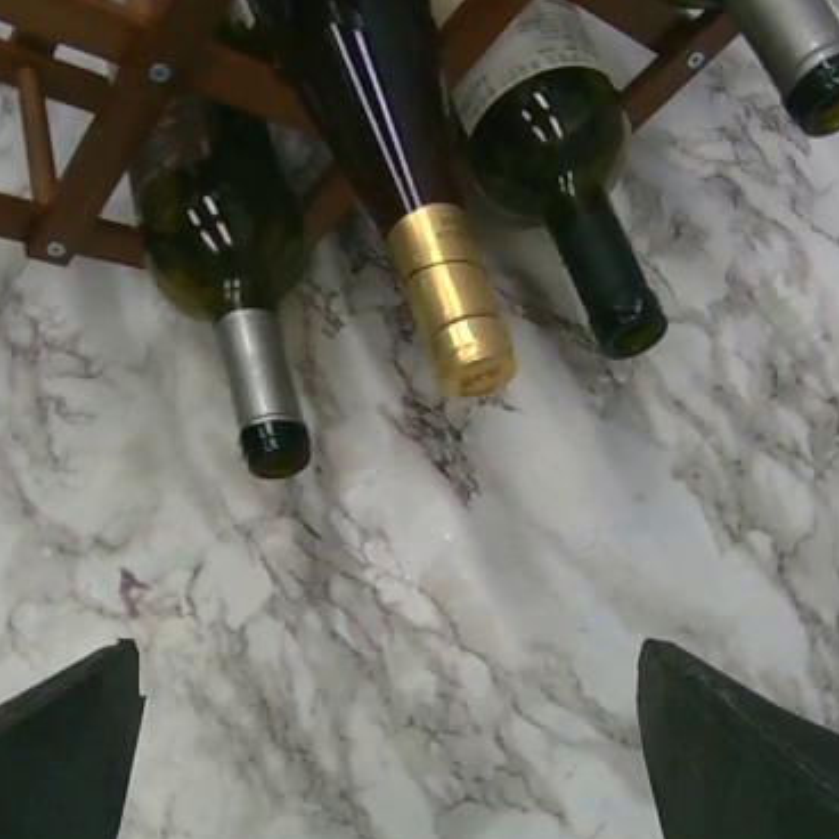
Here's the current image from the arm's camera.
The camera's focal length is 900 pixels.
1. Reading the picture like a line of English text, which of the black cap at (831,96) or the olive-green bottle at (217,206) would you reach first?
the olive-green bottle
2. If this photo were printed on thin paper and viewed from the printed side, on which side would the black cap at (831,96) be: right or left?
right
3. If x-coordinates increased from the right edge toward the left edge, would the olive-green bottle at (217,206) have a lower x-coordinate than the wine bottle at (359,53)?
no
